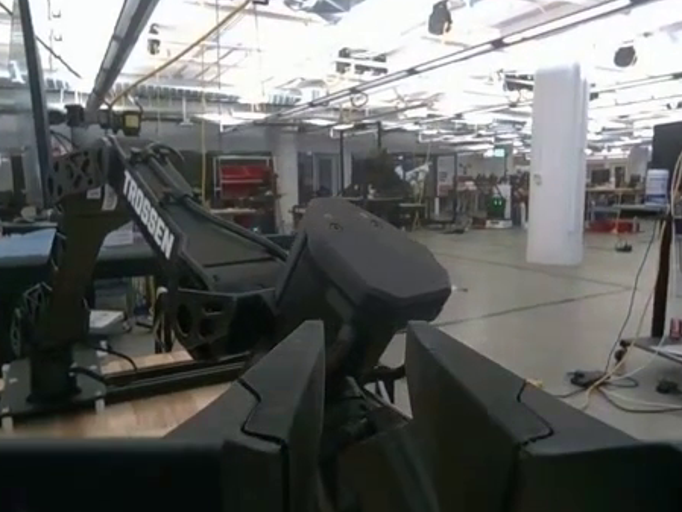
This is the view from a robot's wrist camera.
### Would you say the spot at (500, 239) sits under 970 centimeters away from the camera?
Yes

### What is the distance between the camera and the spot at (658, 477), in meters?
Approximately 0.039 meters

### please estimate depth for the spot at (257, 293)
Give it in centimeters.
Approximately 25.2 centimeters

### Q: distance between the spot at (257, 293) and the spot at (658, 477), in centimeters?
Approximately 22.4 centimeters

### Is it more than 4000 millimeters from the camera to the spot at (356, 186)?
Yes

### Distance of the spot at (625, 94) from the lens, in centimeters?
Approximately 505.5 centimeters

